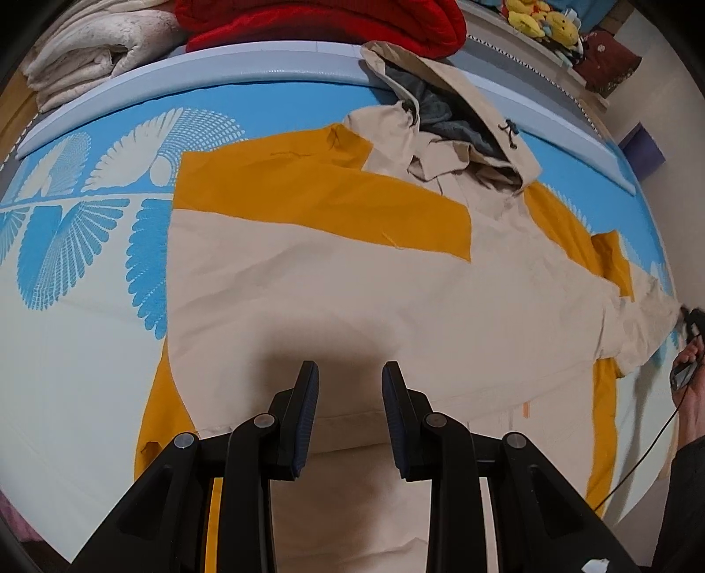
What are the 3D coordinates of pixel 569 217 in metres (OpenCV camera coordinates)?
(0.344, -0.128, 0.312)

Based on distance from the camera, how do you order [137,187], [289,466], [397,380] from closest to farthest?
[289,466] < [397,380] < [137,187]

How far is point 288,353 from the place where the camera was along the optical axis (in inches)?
7.43

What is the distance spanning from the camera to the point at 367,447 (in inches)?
7.32

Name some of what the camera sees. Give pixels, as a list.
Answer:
- purple box (641, 149)
- red blanket (317, 22)

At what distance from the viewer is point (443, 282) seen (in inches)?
9.17

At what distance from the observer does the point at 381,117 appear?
22.6 cm

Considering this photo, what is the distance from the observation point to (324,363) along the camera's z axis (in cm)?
19.3

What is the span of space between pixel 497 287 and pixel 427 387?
12.7 centimetres

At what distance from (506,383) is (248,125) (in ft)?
1.340

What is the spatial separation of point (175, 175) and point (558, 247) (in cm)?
48.9

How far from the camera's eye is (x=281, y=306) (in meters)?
0.197

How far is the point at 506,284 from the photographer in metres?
0.252

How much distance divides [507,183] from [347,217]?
0.699 feet

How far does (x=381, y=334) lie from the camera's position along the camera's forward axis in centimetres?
21.1

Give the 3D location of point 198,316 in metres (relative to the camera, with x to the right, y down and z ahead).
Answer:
(-0.113, 0.013, 0.180)

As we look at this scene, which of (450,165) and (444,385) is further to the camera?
(450,165)

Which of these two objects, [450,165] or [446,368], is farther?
[450,165]
